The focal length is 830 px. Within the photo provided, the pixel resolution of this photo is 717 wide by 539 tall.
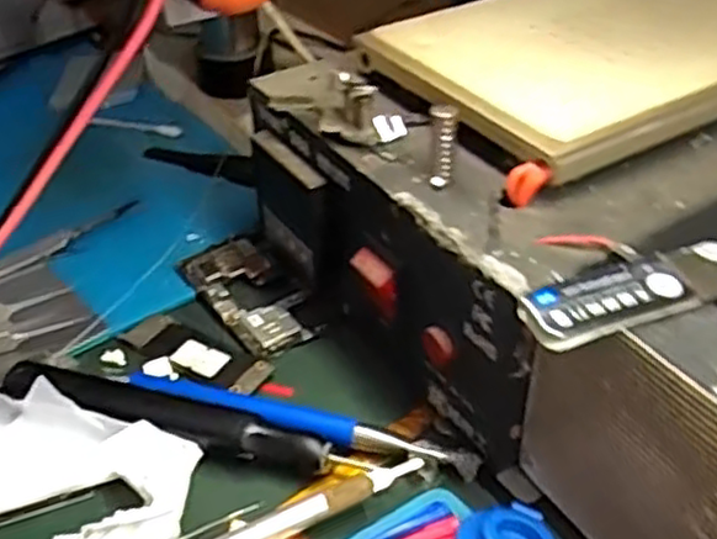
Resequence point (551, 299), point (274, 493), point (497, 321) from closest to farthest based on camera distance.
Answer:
point (551, 299), point (497, 321), point (274, 493)

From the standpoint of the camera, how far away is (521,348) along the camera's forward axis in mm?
236

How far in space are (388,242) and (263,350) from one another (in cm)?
8.4

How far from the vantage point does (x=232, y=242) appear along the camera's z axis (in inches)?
14.75

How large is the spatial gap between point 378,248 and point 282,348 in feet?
0.242

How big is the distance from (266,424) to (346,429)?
2.7cm

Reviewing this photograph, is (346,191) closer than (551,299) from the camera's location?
No

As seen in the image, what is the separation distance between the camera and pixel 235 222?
1.287 feet

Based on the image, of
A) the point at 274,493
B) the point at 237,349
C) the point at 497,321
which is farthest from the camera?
the point at 237,349

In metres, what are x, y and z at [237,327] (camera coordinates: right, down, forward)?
(-0.049, 0.023, 0.337)

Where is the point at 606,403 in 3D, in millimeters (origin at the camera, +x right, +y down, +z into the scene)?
(65, 35, 218)

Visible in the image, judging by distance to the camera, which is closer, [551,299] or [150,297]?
[551,299]

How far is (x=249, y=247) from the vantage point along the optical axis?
375 mm

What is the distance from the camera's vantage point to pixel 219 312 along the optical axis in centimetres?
34.5

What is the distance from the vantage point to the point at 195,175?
1.410 ft

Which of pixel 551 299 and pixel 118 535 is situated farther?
pixel 118 535

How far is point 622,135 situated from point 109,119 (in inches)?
12.28

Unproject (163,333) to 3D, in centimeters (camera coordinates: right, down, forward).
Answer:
(-7.9, 2.6, 33.7)

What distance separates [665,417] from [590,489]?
4.6 cm

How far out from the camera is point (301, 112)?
0.305 metres

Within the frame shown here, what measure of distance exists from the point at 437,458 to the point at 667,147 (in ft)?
0.419

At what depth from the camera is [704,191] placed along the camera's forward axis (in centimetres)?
25.8

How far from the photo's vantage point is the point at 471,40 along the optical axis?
0.308 metres
